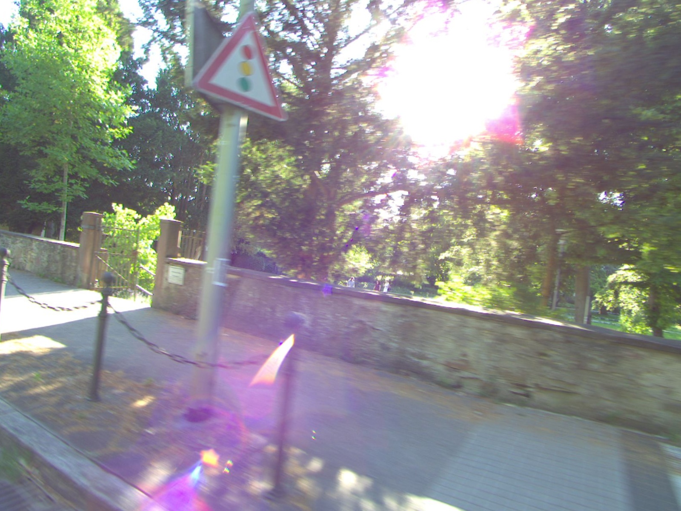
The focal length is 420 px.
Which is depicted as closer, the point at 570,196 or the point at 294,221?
the point at 570,196

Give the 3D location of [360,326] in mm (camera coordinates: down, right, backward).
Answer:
(902, 262, -5490)

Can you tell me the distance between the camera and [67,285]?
9.19 m

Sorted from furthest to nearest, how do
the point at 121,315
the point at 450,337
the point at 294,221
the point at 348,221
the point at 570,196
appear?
the point at 348,221, the point at 294,221, the point at 121,315, the point at 570,196, the point at 450,337

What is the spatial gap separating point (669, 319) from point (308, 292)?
48.3ft

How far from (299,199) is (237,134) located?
4217mm

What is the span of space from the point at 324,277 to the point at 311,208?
1602 millimetres

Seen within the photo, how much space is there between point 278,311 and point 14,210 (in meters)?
21.0

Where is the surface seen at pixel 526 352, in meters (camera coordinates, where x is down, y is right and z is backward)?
(0.98, 1.95, -4.43)

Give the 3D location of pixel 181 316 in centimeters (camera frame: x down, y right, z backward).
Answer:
(102, -277, -725)

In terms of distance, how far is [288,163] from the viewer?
7.91m

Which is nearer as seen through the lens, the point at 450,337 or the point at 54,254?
the point at 450,337

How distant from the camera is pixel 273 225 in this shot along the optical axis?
26.3ft

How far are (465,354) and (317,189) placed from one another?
4.85 meters

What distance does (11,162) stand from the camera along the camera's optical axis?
685 inches

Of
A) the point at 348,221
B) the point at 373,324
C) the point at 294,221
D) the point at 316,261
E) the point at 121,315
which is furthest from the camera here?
the point at 348,221

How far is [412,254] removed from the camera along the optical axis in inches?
264

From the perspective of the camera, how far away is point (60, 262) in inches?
372

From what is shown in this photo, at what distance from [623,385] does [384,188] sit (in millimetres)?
3762

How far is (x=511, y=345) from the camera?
14.8 ft

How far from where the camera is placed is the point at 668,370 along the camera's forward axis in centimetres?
386

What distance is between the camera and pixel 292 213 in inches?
295

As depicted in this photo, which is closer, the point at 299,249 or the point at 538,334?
the point at 538,334
